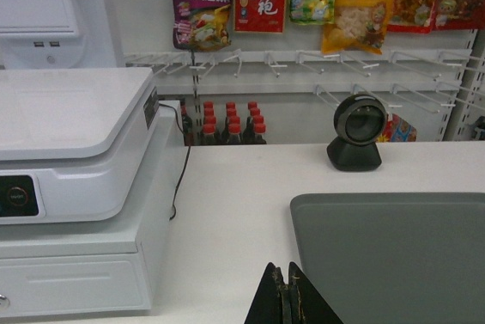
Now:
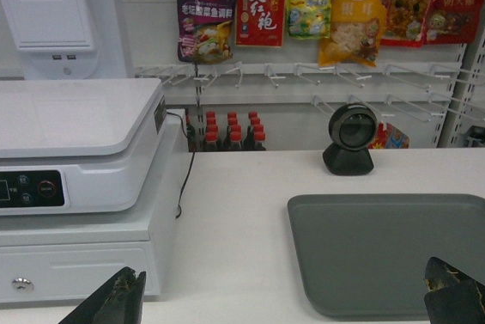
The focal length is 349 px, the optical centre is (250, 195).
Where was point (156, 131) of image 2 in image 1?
[147, 126]
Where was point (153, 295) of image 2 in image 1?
[143, 309]
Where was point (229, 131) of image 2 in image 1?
[228, 123]
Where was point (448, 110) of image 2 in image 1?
[456, 100]
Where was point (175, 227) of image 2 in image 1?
[169, 230]
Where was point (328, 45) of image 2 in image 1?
[332, 32]
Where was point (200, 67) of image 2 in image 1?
[197, 55]
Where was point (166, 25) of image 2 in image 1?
[160, 10]
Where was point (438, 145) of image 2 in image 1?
[444, 137]
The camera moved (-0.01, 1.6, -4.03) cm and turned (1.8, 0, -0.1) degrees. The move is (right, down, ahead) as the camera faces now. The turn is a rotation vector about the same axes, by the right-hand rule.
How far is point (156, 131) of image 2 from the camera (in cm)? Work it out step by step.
Match in image 1: (147, 126)
Lens distortion: small
Without the rotation = (147, 126) rotated by (-1.8, 0, 0.1) degrees = (148, 137)
Parallax in x = 148 − 156 = -8 px, too small to triangulate
Depth ≈ 49.0 cm
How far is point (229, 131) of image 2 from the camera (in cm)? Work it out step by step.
Match in image 1: (228, 123)
Lens distortion: small
Without the rotation = (228, 123) rotated by (-1.8, 0, 0.1) degrees = (228, 134)
Parallax in y = 134 − 131 = 3 px, too small to triangulate
Depth ≈ 102.0 cm
